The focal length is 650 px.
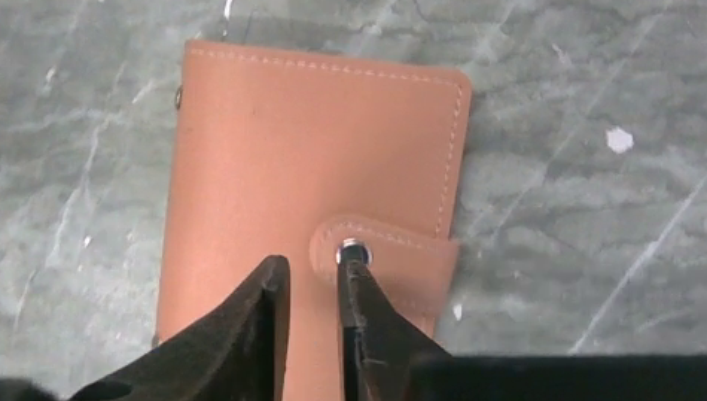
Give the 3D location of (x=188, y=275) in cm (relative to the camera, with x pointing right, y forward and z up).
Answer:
(-5.1, 19.7, -2.3)

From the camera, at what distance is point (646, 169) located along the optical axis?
18.7cm

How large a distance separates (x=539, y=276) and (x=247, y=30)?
0.367ft

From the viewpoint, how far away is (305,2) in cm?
18.0

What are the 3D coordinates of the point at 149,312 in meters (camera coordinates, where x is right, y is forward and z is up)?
(-0.064, 0.201, -0.035)

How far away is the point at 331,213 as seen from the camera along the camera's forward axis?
0.622 feet

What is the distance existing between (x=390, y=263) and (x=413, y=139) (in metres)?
0.037

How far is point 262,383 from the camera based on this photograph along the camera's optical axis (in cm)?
11.3

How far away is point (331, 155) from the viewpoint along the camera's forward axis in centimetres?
18.6

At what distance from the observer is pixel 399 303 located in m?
0.194

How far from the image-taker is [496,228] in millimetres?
192

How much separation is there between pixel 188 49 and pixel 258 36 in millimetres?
21

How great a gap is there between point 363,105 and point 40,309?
4.74 inches

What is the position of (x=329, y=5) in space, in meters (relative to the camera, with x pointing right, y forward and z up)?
(-0.007, 0.180, 0.055)

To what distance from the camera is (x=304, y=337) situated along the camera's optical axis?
18.9 centimetres

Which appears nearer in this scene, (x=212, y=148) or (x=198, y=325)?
(x=198, y=325)

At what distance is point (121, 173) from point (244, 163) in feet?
0.126

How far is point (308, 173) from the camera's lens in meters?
0.187

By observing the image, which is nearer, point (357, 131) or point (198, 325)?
point (198, 325)

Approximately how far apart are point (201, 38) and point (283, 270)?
2.80 inches
